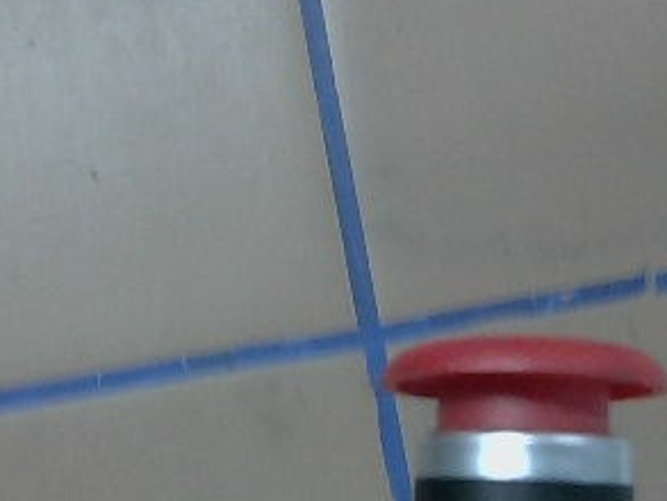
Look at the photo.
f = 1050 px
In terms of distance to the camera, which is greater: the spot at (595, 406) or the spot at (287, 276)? Out of the spot at (595, 406) and the spot at (287, 276), the one further from the camera is the spot at (287, 276).
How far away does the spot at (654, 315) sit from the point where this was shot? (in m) The range from the camera to the spot at (654, 315) is 0.478 m.
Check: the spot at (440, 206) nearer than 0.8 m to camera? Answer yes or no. yes
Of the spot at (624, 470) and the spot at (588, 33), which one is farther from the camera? Of the two, the spot at (588, 33) and the spot at (624, 470), the farther is the spot at (588, 33).
